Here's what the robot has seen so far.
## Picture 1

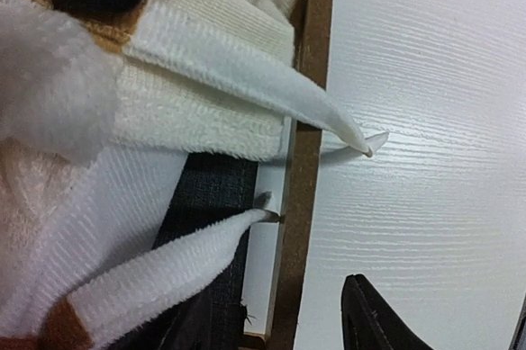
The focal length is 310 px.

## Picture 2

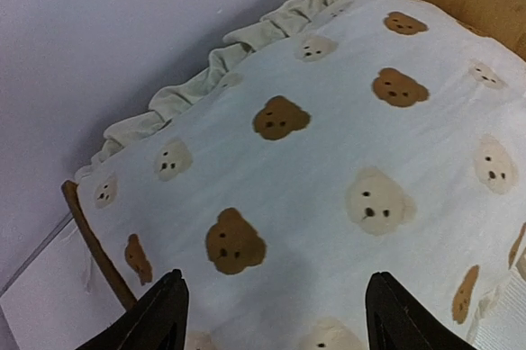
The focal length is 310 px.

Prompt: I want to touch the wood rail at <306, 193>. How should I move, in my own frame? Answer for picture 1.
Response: 0.9 cm right / 3.0 cm up / 1.6 cm forward

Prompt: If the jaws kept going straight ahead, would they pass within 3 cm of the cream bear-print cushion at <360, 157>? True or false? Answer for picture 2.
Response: False

